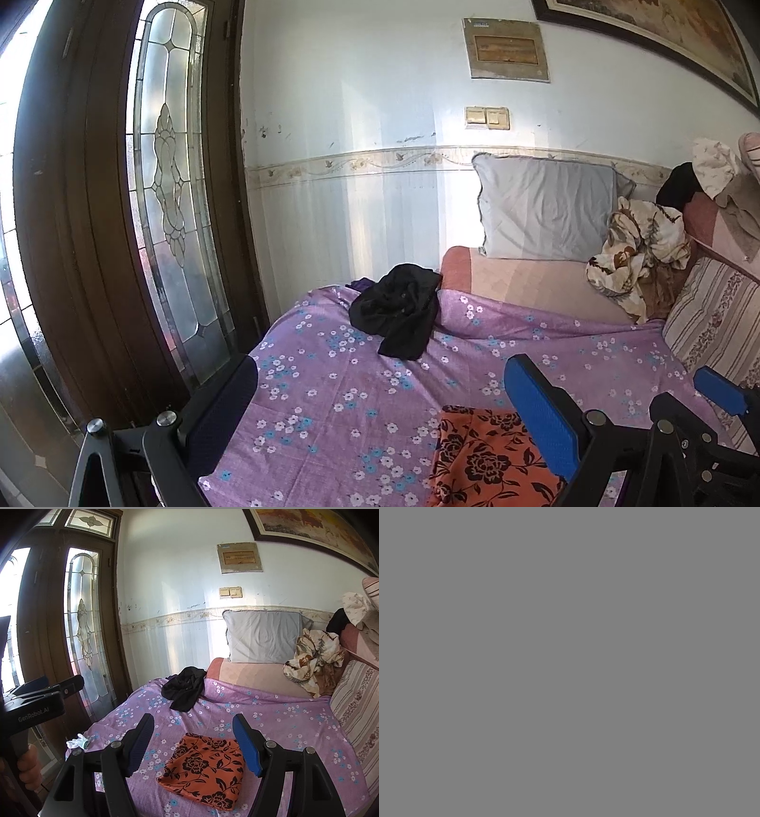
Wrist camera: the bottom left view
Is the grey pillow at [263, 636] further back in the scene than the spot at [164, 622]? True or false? false
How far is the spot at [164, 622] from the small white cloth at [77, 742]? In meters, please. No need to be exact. Close to 1.11 m.
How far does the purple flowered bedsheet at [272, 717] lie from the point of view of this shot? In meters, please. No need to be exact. Maybe 0.64 m.
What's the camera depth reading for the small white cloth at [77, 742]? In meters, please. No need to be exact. Roughly 0.50 m from the viewpoint.
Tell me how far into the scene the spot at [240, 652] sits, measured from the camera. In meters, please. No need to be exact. Depth: 0.94 m.
